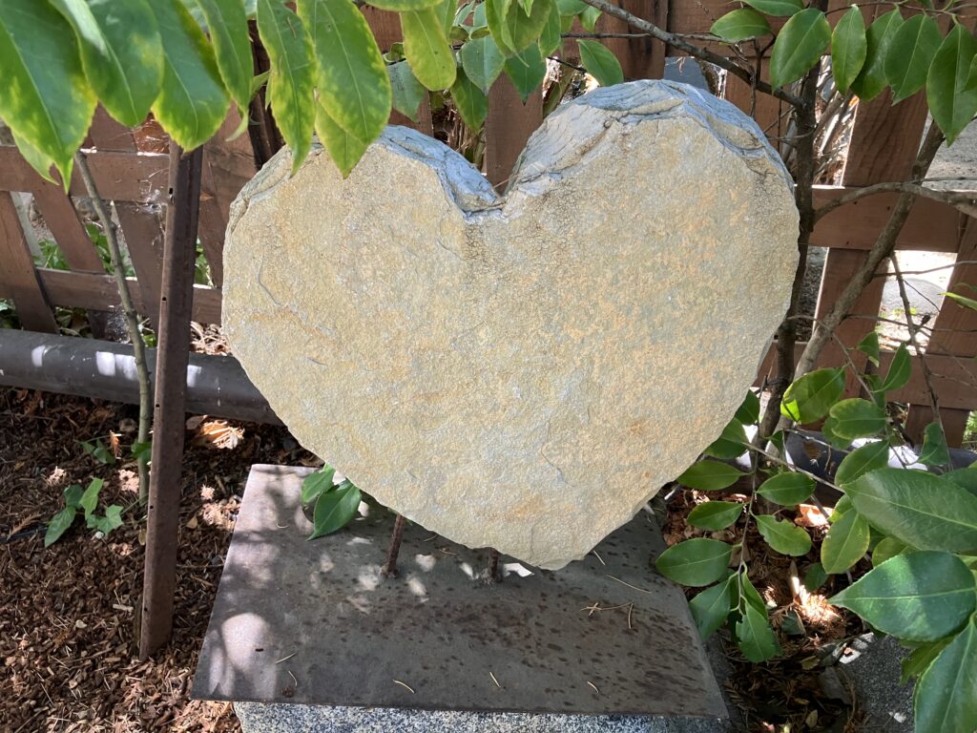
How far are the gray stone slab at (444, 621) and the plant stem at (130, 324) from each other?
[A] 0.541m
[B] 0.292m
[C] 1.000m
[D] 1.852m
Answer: [A] 0.541m
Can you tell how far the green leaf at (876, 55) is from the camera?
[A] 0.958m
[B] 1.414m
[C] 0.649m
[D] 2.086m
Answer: [A] 0.958m
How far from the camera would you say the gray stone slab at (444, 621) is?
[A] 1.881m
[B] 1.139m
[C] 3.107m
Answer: [B] 1.139m
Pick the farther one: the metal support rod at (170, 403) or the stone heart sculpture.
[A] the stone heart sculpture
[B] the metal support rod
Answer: [B] the metal support rod
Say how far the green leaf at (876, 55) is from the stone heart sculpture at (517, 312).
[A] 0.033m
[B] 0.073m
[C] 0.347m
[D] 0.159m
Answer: [C] 0.347m
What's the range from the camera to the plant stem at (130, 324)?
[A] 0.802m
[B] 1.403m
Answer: [B] 1.403m
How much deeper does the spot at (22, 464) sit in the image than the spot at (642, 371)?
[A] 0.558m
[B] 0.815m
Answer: [A] 0.558m
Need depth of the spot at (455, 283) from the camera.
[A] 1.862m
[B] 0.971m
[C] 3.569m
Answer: [B] 0.971m
